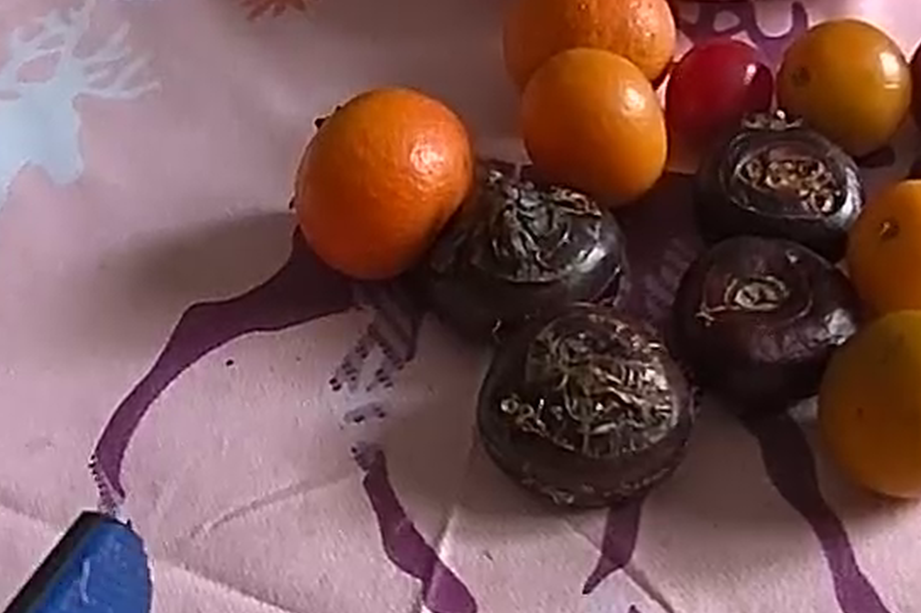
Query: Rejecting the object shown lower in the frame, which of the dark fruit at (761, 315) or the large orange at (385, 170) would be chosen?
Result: the large orange
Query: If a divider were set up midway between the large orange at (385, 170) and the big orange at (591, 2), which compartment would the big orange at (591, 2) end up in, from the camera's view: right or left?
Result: right
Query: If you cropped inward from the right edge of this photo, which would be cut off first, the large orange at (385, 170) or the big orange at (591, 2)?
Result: the big orange
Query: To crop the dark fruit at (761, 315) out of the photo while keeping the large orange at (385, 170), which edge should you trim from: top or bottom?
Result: bottom
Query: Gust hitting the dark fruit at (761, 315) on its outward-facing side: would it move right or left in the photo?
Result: left
